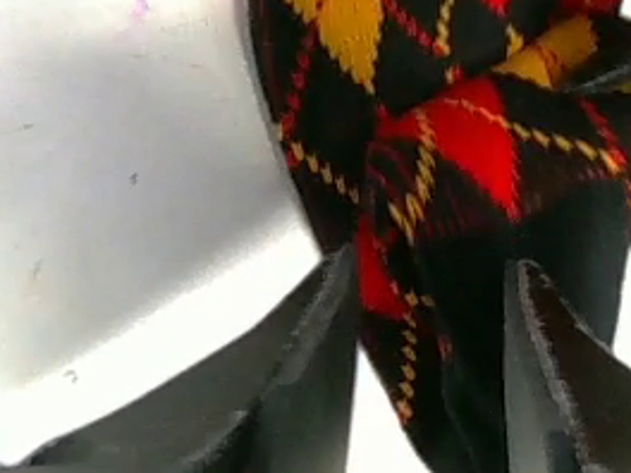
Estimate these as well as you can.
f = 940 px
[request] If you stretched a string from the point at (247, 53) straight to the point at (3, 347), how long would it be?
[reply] 6 centimetres.
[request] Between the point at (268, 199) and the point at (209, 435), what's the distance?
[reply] 10 centimetres.
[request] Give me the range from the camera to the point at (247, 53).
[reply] 17 centimetres.
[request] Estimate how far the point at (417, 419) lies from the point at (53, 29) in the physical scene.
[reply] 9 centimetres.
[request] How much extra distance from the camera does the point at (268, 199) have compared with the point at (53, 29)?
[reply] 4 centimetres.
